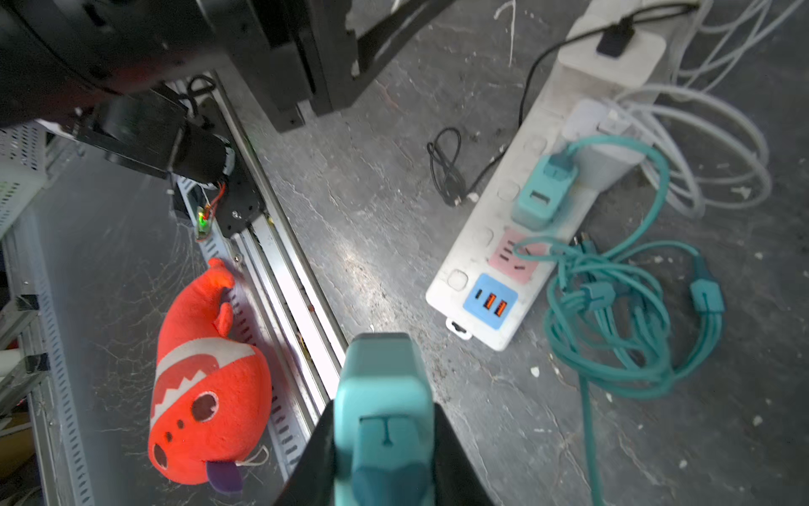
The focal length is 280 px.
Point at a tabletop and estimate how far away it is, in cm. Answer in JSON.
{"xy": [394, 197], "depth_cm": 31.1}
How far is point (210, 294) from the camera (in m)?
0.349
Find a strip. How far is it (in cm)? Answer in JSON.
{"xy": [464, 262], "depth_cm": 25.0}
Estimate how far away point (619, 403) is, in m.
0.229
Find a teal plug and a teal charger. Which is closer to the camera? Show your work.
Teal plug: pixel (381, 376), depth ≈ 7.5 cm
Teal charger: pixel (540, 197), depth ≈ 19.6 cm
Depths: 7.5 < 19.6
Closer: teal plug
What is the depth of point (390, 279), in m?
0.303
